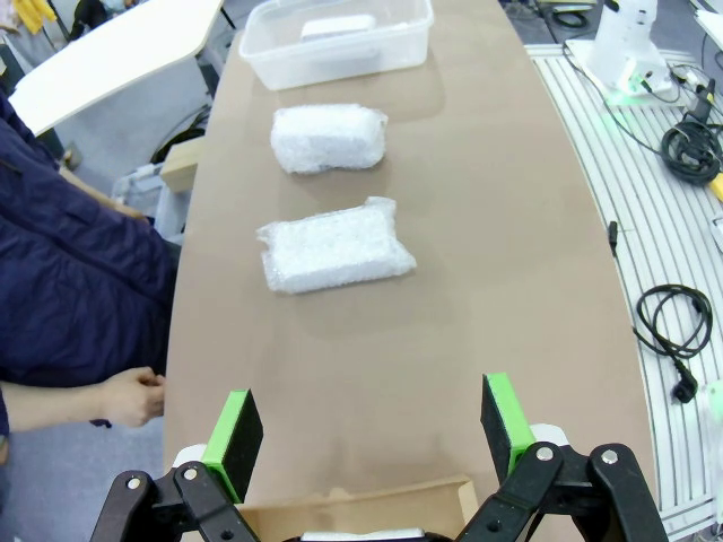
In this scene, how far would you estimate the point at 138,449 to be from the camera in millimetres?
1399

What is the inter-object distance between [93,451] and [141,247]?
1.41m

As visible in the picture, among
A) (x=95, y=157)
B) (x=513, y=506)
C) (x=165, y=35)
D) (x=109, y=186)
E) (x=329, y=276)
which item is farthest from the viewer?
(x=95, y=157)

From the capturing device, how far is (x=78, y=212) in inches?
19.47

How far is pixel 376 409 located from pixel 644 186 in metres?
0.63

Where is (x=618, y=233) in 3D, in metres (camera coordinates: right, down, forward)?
(0.431, -0.076, 0.608)

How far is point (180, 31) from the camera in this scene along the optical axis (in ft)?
2.98

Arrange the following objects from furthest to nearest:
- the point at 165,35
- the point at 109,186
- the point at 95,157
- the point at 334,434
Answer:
the point at 95,157 → the point at 109,186 → the point at 165,35 → the point at 334,434

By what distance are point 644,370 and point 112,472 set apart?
1865mm

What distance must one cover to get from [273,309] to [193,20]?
36.70 inches

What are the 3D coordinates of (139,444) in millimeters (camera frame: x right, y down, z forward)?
(-928, 683, 1409)

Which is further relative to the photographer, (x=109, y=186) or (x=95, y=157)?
(x=95, y=157)

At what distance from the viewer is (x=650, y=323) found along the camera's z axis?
1.765 ft

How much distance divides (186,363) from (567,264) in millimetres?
504

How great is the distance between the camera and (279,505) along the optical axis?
0.41 metres

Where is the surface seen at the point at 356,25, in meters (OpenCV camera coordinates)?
(-0.017, -0.437, 0.620)

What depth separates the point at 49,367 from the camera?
44.6 cm

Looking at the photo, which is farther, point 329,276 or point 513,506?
point 329,276

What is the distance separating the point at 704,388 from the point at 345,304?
58.2 cm

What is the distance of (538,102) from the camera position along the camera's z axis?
57.9 cm

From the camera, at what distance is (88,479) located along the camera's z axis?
4.510ft

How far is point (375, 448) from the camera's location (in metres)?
0.42

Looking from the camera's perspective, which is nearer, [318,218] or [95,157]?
[318,218]
